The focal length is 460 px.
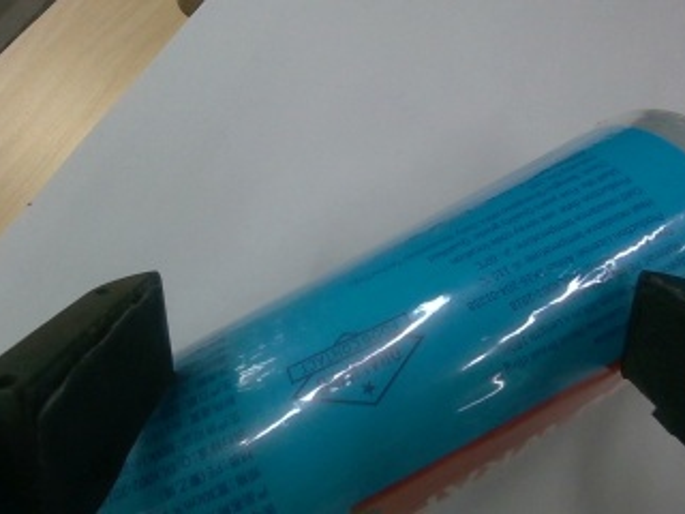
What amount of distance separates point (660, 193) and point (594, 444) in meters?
0.071

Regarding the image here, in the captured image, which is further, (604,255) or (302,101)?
(302,101)

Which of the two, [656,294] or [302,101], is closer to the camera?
[656,294]

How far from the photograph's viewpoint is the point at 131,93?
0.619 ft

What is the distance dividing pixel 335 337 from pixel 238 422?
0.078ft

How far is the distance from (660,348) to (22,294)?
17.8cm

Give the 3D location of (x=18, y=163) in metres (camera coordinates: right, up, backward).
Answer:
(-0.141, 0.041, -0.202)

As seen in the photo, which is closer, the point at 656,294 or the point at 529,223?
the point at 656,294

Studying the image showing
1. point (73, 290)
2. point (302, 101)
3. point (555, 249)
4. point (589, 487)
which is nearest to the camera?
point (555, 249)

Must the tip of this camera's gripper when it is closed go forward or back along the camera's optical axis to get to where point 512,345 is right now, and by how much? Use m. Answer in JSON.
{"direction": "back", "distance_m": 0.023}

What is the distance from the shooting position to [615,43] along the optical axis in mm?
185

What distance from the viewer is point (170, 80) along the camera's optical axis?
0.190 meters

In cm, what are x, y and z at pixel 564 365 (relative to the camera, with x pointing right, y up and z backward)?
(4.1, -2.0, -8.4)

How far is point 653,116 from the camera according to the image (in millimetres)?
115

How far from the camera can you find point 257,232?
0.523 ft

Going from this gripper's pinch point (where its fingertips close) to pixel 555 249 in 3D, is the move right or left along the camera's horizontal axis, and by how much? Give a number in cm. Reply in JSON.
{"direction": "right", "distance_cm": 3.3}

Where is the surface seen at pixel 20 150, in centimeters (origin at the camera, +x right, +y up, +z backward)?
(-14.2, 4.7, -20.5)

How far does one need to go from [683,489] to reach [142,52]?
27.0 centimetres

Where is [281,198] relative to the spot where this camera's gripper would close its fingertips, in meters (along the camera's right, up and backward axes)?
(-0.033, 0.027, -0.052)

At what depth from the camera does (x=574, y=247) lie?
0.312ft

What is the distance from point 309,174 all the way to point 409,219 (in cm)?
4.0

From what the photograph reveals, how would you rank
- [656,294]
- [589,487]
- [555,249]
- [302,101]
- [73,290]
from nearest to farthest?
1. [656,294]
2. [555,249]
3. [589,487]
4. [73,290]
5. [302,101]

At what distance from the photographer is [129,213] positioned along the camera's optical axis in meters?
0.165

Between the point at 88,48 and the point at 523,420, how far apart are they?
253 millimetres

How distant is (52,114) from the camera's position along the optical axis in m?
0.212

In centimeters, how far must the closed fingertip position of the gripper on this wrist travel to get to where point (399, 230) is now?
4.7

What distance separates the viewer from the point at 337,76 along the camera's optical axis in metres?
0.186
